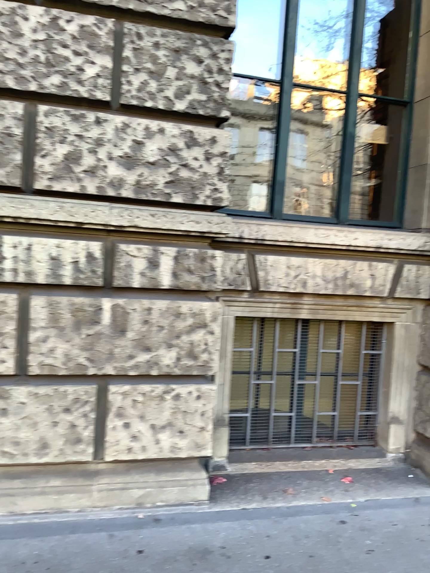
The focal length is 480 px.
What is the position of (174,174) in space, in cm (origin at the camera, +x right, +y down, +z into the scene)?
(-23, -61, 274)

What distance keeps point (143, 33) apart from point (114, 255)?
1241 mm

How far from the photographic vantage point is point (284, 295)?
3.33m

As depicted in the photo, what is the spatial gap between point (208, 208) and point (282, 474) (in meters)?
1.91

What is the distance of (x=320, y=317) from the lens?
3.53 m

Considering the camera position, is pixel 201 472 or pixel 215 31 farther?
pixel 201 472

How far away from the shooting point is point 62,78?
2568 millimetres

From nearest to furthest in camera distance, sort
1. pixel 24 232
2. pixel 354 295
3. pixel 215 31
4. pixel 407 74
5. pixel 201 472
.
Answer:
pixel 24 232
pixel 215 31
pixel 201 472
pixel 354 295
pixel 407 74

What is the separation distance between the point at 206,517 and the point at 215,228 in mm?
1693

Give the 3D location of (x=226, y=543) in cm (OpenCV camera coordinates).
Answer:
(6, 140, 254)

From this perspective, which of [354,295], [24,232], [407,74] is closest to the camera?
[24,232]

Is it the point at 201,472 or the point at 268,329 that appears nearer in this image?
the point at 201,472

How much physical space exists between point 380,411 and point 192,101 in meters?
2.63

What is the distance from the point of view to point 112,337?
2.72 metres

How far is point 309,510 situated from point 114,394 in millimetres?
1384

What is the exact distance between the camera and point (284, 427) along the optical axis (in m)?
3.60

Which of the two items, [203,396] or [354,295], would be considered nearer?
[203,396]

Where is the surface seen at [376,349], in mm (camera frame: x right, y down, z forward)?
(1245, 530, 3656)

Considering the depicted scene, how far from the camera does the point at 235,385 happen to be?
3.47m

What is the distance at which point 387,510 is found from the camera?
2.96m

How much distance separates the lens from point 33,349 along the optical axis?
263 centimetres

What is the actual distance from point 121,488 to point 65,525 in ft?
1.16

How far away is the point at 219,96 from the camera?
2.79 meters
